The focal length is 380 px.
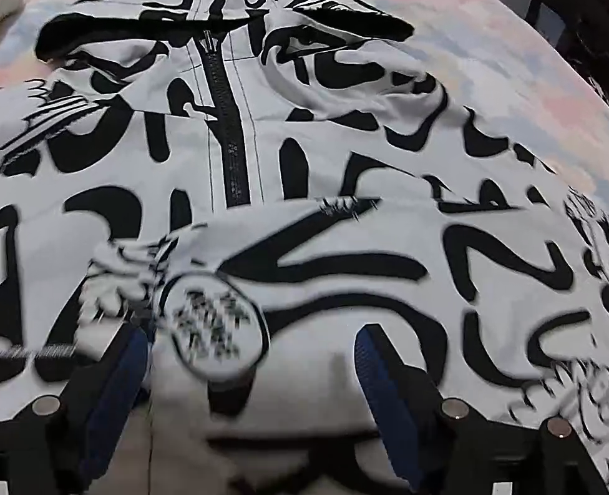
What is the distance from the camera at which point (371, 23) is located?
0.293m

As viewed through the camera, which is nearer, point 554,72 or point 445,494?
point 445,494

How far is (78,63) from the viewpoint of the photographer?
0.203 metres

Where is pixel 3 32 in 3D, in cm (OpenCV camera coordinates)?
(-29.0, -21.5, 24.7)

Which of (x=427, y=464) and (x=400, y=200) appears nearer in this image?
(x=427, y=464)

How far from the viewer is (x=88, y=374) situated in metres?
0.083

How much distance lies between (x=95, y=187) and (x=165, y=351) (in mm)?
96

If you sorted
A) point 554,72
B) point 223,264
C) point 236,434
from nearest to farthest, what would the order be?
1. point 236,434
2. point 223,264
3. point 554,72

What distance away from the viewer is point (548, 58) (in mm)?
478

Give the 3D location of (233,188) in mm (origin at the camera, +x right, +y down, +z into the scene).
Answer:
(-36, -30, 194)

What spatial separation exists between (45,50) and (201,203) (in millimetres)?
205

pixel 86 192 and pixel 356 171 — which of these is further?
pixel 356 171

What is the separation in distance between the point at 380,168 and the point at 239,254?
101 millimetres

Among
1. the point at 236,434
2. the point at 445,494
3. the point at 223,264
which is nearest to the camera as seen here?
the point at 445,494

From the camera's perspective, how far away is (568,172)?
30.1cm

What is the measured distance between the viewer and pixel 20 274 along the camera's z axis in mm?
143

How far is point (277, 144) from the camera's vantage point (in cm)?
21.0

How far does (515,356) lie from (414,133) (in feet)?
0.528

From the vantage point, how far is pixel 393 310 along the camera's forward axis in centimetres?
17.3

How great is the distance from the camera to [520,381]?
16.7 centimetres

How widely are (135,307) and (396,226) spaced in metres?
0.135

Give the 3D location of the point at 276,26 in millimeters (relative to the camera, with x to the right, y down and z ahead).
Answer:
(-15, -155, 239)

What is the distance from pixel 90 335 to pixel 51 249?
0.051 metres
